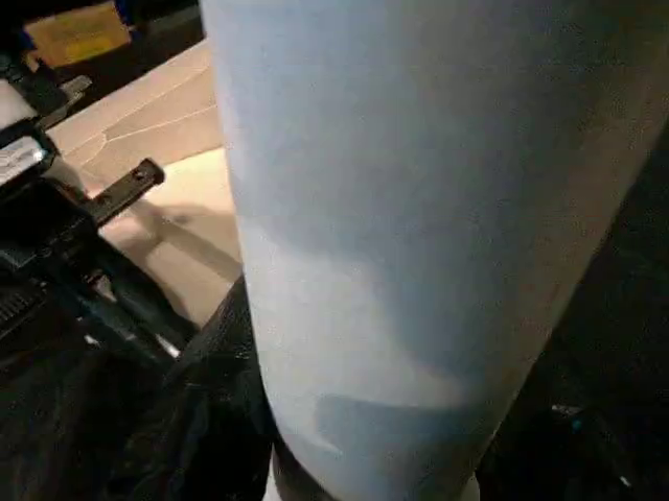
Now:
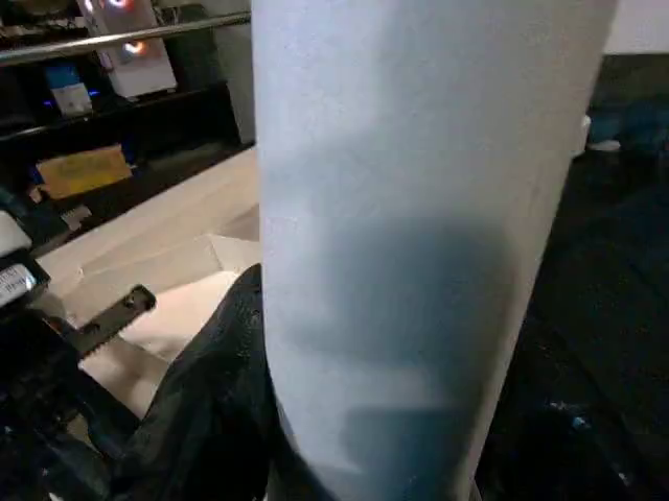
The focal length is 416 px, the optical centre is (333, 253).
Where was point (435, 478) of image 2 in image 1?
on the gripper
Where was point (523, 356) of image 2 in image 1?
on the gripper
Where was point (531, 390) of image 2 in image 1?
on the gripper
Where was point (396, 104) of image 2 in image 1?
out of view
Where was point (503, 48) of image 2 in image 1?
out of view
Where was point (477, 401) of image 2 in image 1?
on the gripper
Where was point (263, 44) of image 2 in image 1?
out of view
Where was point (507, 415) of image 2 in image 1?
on the gripper
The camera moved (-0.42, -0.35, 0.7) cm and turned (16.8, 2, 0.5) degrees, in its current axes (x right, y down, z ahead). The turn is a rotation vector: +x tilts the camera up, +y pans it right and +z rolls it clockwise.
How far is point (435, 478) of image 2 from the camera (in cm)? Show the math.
In image 1: it moves with the camera, so can't triangulate
Estimated depth ≈ 6.8 cm
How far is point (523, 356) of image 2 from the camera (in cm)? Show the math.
In image 1: it moves with the camera, so can't triangulate
Estimated depth ≈ 6.9 cm
